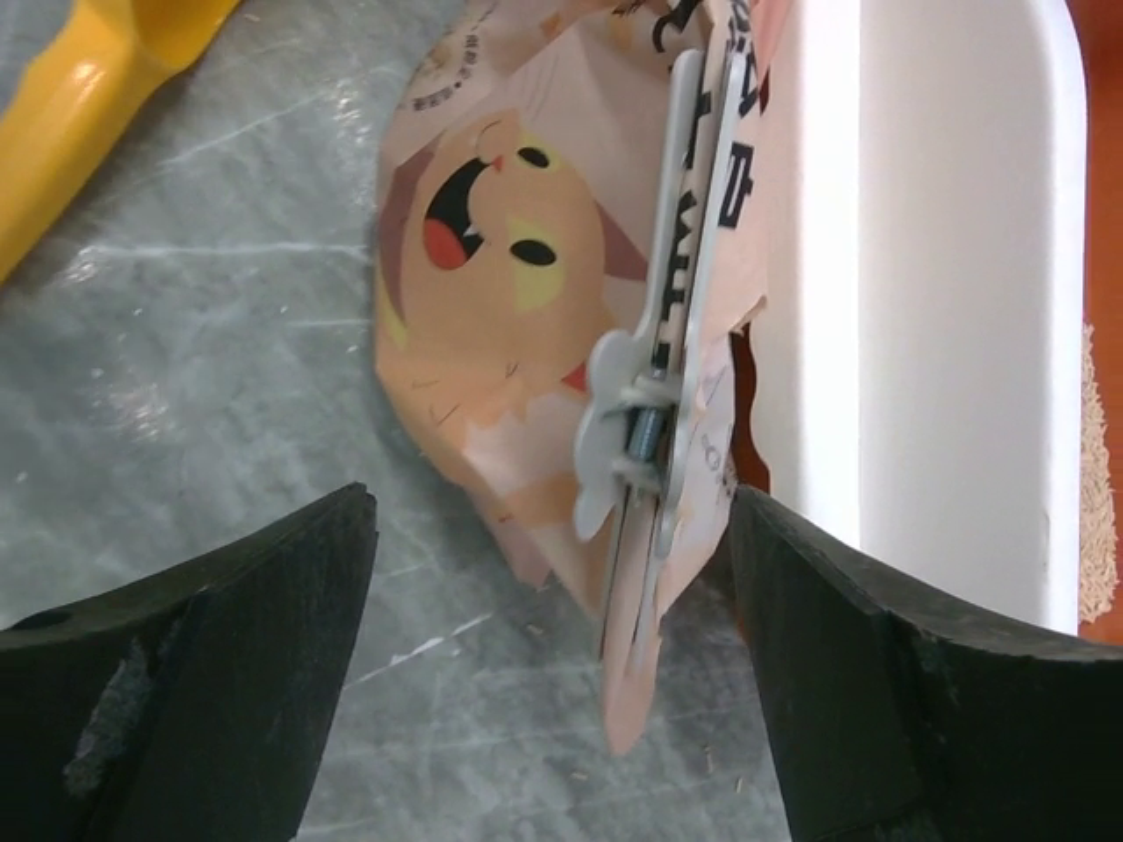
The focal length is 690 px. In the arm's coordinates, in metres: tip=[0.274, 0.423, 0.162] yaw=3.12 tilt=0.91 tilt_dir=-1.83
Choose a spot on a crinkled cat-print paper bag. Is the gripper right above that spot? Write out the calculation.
Crinkled cat-print paper bag: pixel (492, 299)
Where the gripper would land: (510, 484)
Gap right in the image ≈ -0.003 m
Gap up in the image ≈ 0.052 m
Image right, in the arm's axes = (cos(yaw), sin(yaw)) = (cos(3.12), sin(3.12)) = (-1.000, 0.022)
Image up, in the arm's axes = (-sin(yaw), cos(yaw)) = (-0.022, -1.000)
Move = gap right * image right + gap up * image up = -0.003 * (-1.000, 0.022) + 0.052 * (-0.022, -1.000) = (0.002, -0.052) m
Goal = tip + move = (0.274, 0.423) + (0.002, -0.052) = (0.276, 0.371) m
Distance to move = sqrt(0.002^2 + (-0.052)^2) = 0.052 m
Lined up (within 0.02 m)? 0.052 >= 0.02, so no
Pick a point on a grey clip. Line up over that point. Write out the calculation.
Grey clip: pixel (613, 372)
Where the gripper would land: (510, 484)
Gap right in the image ≈ 0.009 m
Gap up in the image ≈ 0.027 m
Image right, in the arm's axes = (cos(yaw), sin(yaw)) = (cos(3.12), sin(3.12)) = (-1.000, 0.022)
Image up, in the arm's axes = (-sin(yaw), cos(yaw)) = (-0.022, -1.000)
Move = gap right * image right + gap up * image up = 0.009 * (-1.000, 0.022) + 0.027 * (-0.022, -1.000) = (-0.010, -0.027) m
Goal = tip + move = (0.274, 0.423) + (-0.010, -0.027) = (0.264, 0.396) m
Distance to move = sqrt((-0.010)^2 + (-0.027)^2) = 0.029 m
Already lined up (within 0.02 m)? 0.029 >= 0.02, so no
